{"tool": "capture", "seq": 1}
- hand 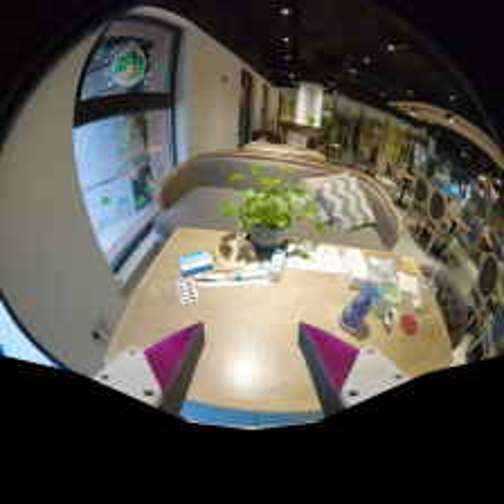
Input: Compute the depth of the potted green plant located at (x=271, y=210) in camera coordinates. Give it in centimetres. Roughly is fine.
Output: around 60 centimeters
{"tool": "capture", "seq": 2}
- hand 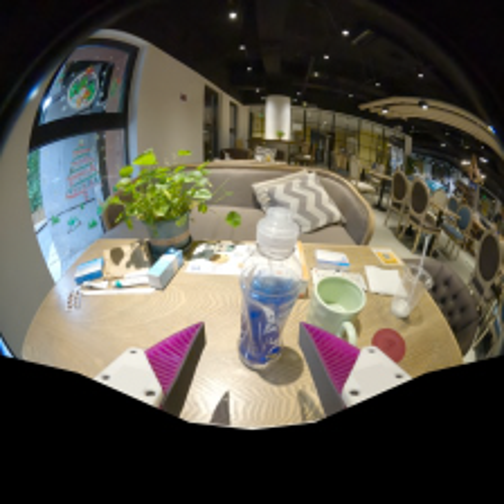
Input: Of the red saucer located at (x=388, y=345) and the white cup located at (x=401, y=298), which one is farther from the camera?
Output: the white cup
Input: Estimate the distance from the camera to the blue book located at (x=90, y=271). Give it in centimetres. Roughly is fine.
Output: around 40 centimeters
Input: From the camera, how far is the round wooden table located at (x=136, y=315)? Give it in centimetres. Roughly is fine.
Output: around 34 centimeters
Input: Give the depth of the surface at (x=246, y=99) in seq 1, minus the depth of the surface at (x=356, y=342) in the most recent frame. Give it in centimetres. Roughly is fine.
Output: 309 centimeters
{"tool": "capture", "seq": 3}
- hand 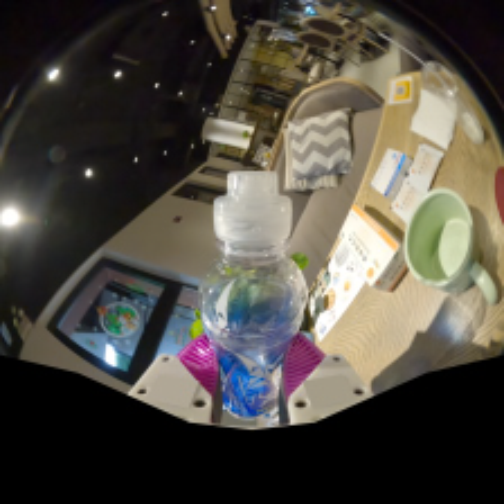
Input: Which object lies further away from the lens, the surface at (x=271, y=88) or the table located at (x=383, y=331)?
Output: the surface at (x=271, y=88)
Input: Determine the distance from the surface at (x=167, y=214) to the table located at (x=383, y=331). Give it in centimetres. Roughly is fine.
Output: around 309 centimeters
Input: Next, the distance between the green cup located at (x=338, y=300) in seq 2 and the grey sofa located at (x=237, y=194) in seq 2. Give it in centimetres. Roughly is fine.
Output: around 124 centimeters
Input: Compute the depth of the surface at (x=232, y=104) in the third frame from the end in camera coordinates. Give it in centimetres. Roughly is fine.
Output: around 253 centimeters
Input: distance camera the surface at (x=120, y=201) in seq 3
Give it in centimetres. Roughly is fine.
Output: around 233 centimeters
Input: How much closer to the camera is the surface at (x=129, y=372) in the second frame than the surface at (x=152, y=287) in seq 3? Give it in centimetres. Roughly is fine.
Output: 167 centimeters
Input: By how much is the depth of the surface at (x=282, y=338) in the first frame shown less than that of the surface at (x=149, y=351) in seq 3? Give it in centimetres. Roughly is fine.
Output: 71 centimeters
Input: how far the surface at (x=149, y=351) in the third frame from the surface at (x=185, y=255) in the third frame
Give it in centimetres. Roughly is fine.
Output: around 121 centimeters
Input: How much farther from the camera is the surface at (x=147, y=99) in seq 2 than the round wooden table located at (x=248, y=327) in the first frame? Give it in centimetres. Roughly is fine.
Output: 79 centimeters
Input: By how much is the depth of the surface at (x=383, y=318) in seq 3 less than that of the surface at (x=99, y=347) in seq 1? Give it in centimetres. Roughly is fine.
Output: 44 centimeters
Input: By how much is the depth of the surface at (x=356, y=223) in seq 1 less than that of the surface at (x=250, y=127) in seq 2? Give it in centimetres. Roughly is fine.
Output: 426 centimeters
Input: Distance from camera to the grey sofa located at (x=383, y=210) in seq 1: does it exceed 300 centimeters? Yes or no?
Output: no
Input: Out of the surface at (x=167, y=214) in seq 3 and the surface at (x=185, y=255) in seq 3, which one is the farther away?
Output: the surface at (x=167, y=214) in seq 3
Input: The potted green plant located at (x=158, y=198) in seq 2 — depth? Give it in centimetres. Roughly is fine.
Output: around 42 centimeters
